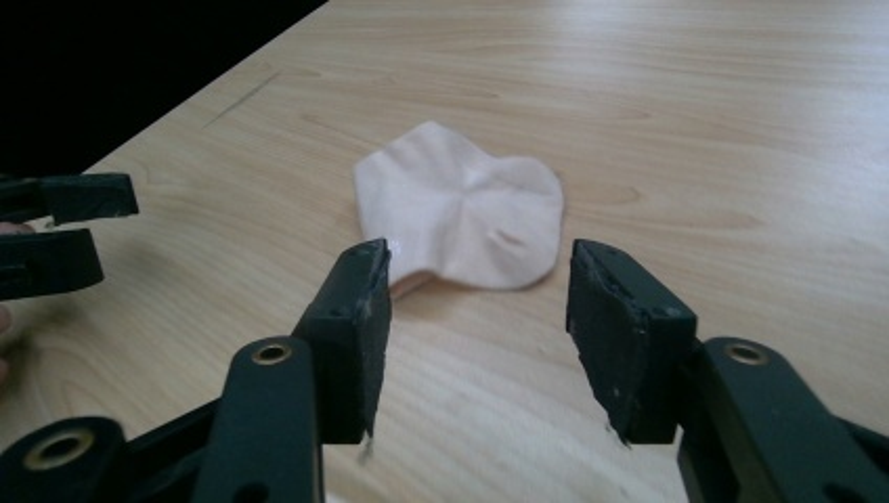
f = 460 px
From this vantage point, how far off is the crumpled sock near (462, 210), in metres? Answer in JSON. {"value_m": 0.212}
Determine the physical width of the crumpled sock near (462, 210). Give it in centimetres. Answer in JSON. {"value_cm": 9.9}
